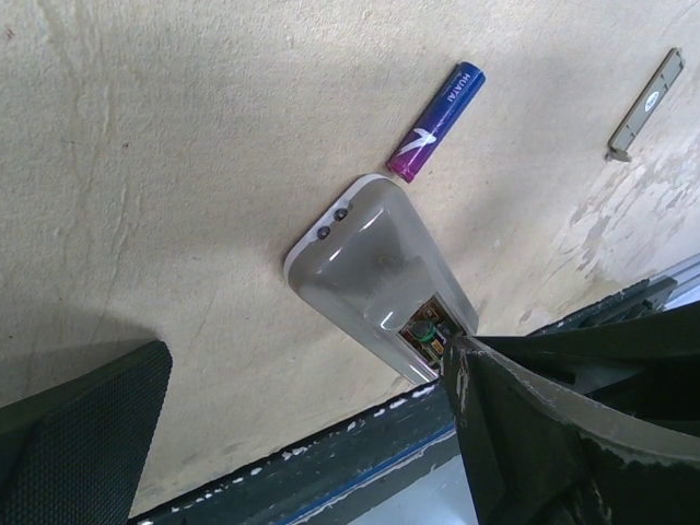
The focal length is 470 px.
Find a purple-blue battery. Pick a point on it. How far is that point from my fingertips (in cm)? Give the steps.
Where the fingertips would meet: at (312, 344), depth ≈ 14.8 cm
Purple-blue battery: at (464, 82), depth ≈ 15.3 cm
Ahead = object depth − fingertip depth = 15.3 − 14.8 = 0.5 cm
Right of the fingertips ≈ 5.0 cm
Down from the fingertips ≈ -8.5 cm
Distance = √(ahead² + right² + down²) = √(0.5² + 5.0² + (-8.5)²) = 9.9 cm
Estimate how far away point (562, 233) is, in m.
0.29
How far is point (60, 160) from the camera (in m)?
0.10
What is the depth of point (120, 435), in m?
0.11
